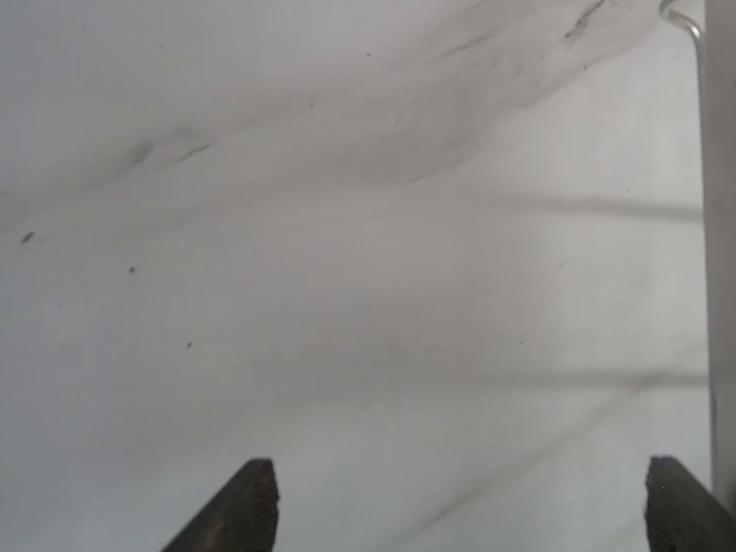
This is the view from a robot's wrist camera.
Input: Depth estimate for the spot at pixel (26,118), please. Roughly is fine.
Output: 5 inches
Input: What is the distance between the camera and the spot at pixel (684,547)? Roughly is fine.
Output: 3 inches
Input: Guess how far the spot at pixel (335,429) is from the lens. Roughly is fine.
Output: 5 inches
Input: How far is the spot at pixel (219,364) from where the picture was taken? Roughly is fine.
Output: 5 inches
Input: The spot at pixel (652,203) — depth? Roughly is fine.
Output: 5 inches
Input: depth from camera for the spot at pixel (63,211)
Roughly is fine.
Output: 5 inches
